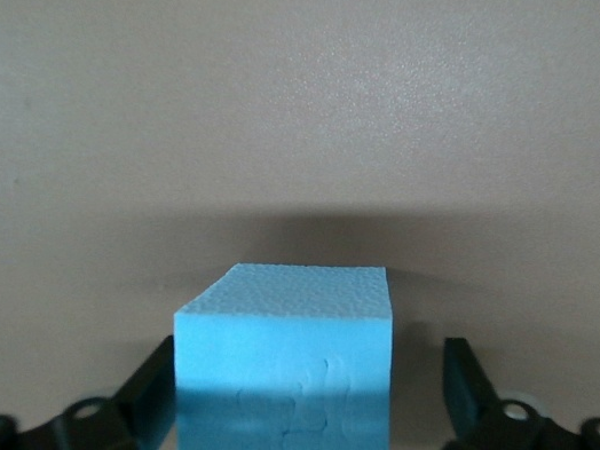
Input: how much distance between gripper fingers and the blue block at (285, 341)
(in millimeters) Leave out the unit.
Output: 56
